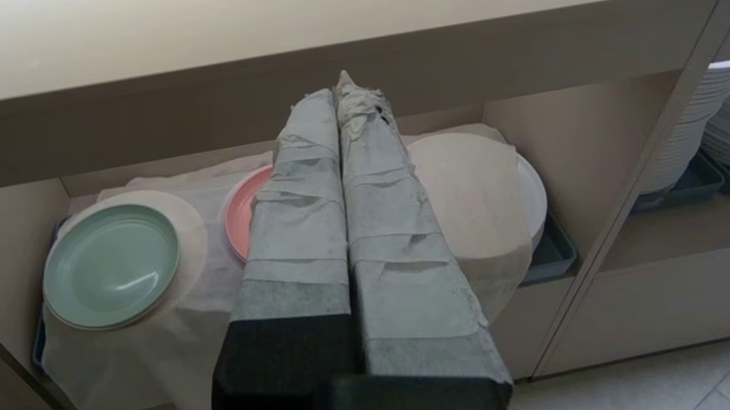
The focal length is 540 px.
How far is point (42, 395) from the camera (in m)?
0.717
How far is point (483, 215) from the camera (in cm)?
78.7
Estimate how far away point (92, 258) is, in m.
0.767
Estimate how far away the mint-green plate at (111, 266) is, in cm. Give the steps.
Physical size ≈ 18.5 cm
Opposite edges: (45, 266), (177, 266)
Size in the image = 177 - 45 = 132 px
Depth = focal length · physical size / size in the image = 540 · 18.5 / 132 = 75.7 cm
